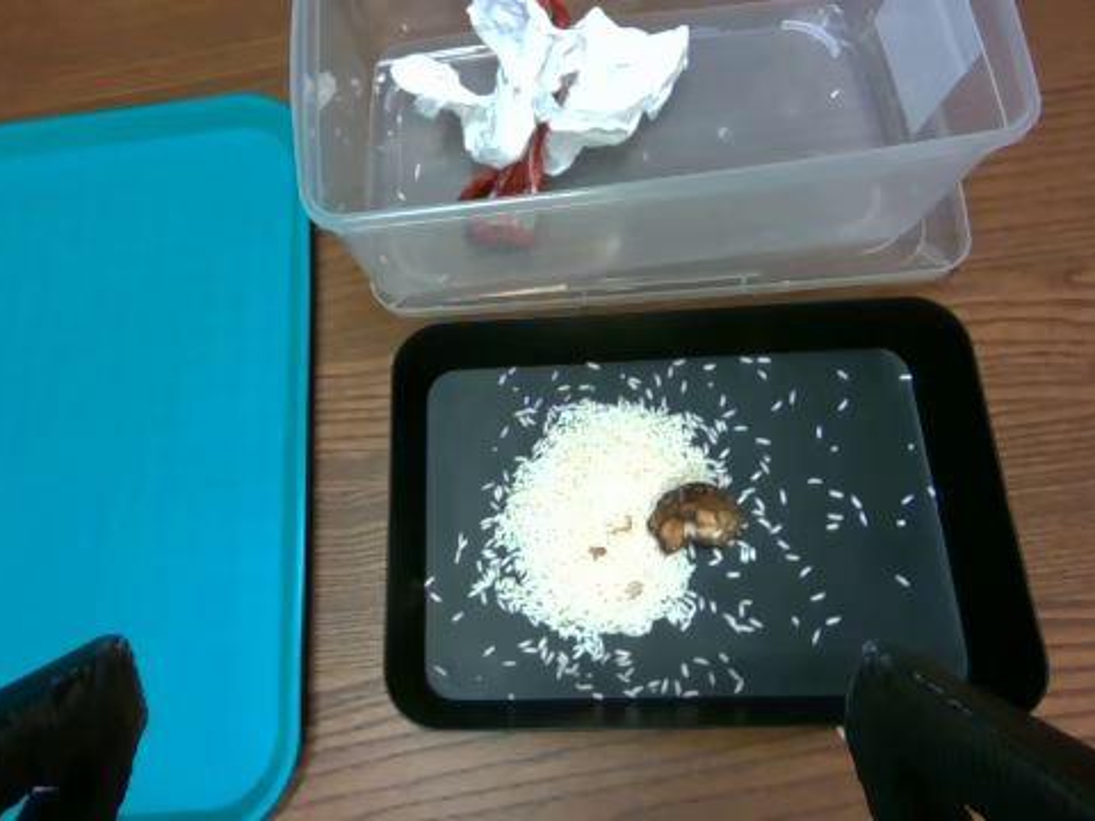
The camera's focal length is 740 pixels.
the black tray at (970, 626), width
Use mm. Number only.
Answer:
191
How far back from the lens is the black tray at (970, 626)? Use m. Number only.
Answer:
0.332
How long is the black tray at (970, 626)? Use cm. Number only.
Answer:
27.7
